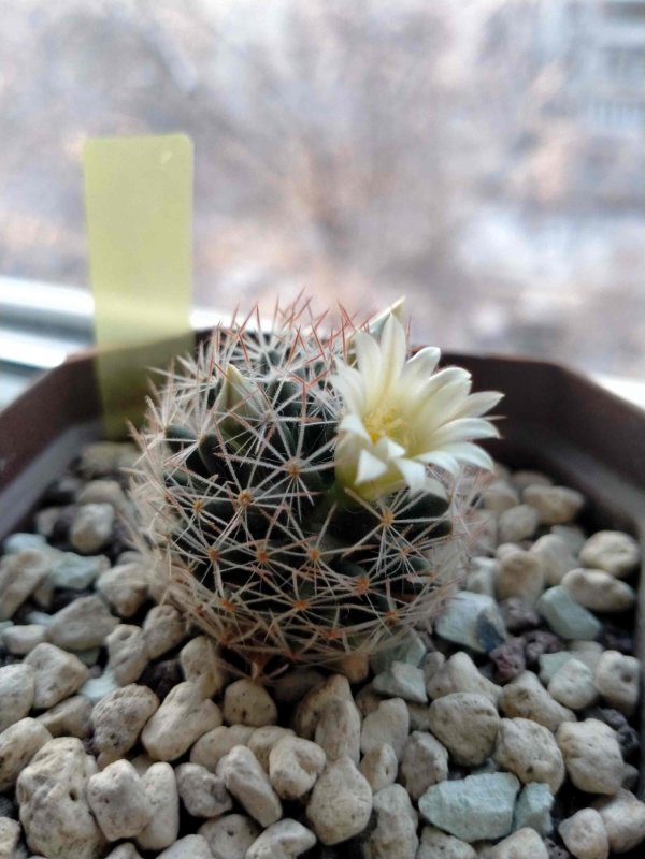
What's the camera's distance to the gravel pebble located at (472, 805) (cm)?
14.1 cm from the camera.
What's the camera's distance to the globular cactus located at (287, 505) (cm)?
13.9 cm from the camera.
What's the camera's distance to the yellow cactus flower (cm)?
13.7 cm from the camera.
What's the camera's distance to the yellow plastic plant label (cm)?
18.6 cm from the camera.
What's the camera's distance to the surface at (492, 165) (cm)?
21.2 cm from the camera.
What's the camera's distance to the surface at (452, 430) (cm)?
13.4 cm from the camera.
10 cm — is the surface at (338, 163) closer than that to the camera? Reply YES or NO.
NO
